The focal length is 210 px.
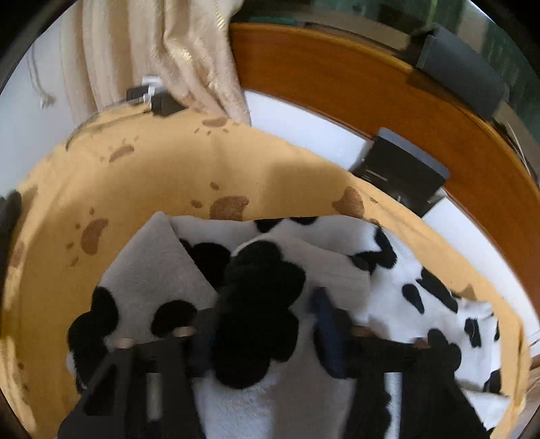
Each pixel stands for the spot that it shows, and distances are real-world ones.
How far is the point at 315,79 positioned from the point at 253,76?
0.338 feet

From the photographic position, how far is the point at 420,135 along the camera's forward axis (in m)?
0.193

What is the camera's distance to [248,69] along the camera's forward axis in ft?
0.835

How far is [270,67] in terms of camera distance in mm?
241

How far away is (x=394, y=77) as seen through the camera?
0.532ft

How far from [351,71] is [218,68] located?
19.5 centimetres

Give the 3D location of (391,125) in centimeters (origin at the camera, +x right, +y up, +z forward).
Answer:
(15.7, 14.6, 21.3)

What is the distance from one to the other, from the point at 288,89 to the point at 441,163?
24.0 centimetres

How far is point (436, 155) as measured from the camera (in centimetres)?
19.1

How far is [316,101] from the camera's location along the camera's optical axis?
9.79 inches

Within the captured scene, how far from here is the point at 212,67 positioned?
0.761 ft

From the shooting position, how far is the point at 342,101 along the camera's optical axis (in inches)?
9.06

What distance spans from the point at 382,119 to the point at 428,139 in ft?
0.220

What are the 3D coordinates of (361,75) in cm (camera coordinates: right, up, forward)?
(11.4, 20.4, 18.8)

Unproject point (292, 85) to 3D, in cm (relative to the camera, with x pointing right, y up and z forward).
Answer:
(3.1, 22.2, 24.8)

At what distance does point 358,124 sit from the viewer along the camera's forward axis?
0.239m
